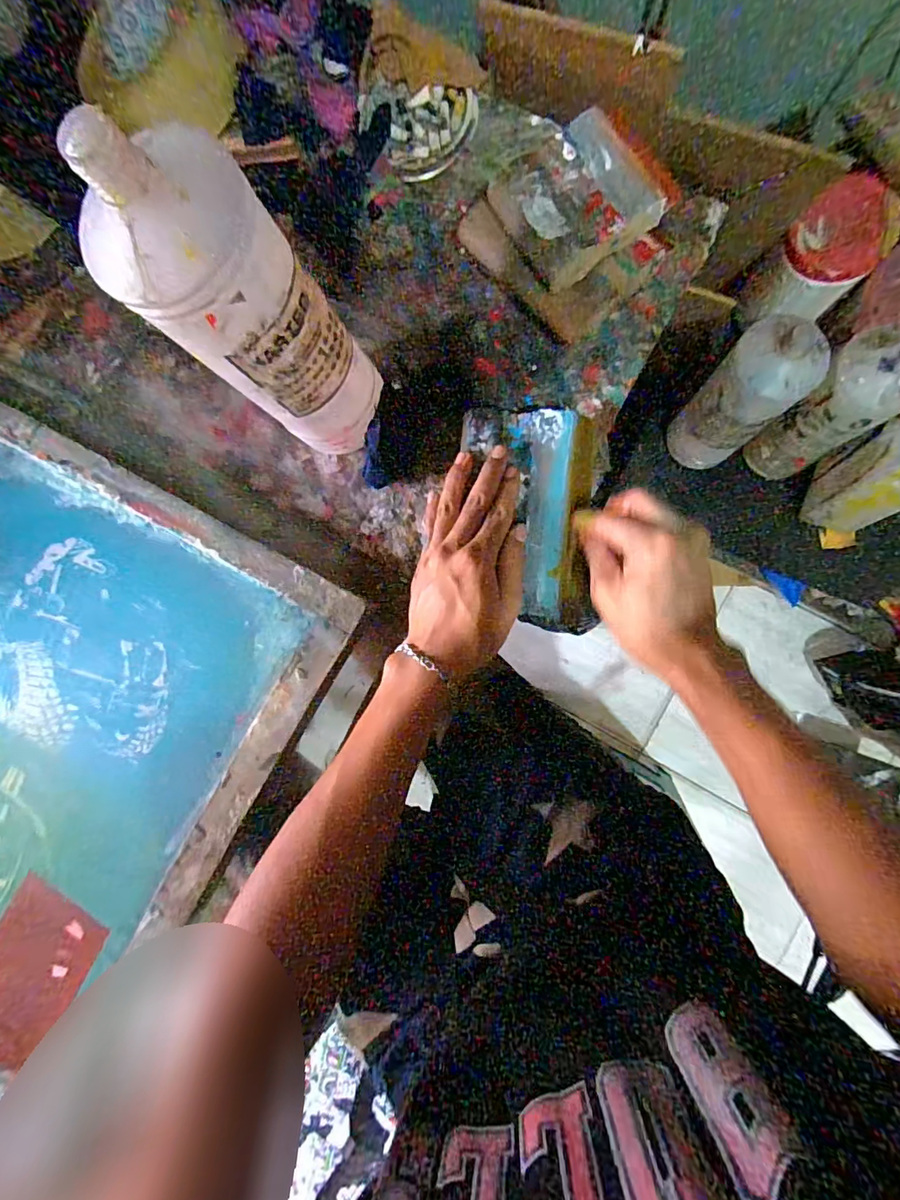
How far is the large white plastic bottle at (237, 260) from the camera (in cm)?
28.8
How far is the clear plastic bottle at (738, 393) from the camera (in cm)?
54.9
